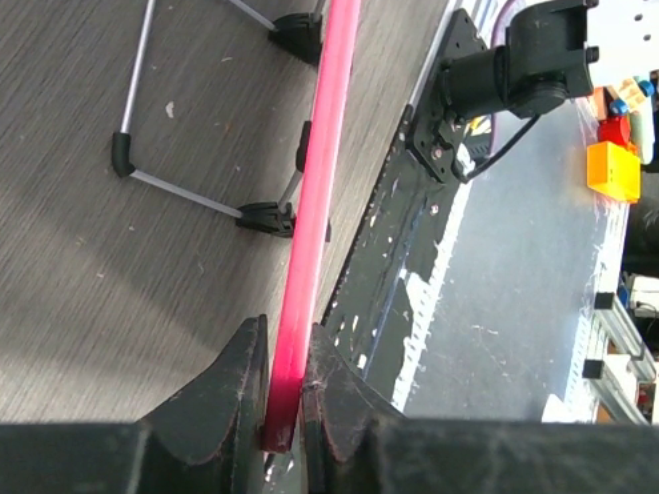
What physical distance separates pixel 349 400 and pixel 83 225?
0.886 ft

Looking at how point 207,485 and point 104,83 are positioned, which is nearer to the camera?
point 207,485

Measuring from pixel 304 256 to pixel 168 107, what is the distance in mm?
290

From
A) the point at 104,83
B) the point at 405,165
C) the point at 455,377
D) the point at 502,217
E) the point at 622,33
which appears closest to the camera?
the point at 104,83

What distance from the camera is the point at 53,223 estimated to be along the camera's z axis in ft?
0.998

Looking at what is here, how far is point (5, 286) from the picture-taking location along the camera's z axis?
28.3 cm

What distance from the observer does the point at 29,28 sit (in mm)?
302

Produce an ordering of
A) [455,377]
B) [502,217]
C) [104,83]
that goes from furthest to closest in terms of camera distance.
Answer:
[502,217]
[455,377]
[104,83]

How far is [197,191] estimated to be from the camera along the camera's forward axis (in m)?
0.377

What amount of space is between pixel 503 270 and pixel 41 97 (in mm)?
539

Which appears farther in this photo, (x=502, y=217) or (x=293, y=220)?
(x=502, y=217)

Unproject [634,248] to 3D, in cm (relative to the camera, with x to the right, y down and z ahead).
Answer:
(170.6, 1.0, 334.9)

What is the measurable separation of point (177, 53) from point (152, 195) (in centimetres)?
9.7

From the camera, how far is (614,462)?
0.111 ft

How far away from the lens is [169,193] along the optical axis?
360 millimetres

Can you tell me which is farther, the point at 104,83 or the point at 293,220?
the point at 293,220

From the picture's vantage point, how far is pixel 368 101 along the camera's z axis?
52.2 cm

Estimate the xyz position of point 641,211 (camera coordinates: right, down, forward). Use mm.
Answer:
(1769, -203, 3406)

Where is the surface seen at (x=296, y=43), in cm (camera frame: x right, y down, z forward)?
(-2.6, -15.5, 44.1)

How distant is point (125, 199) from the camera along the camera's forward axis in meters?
0.338

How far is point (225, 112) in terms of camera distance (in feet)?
1.310

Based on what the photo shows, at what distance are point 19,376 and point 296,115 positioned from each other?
0.892 ft

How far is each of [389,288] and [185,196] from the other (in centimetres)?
22.3
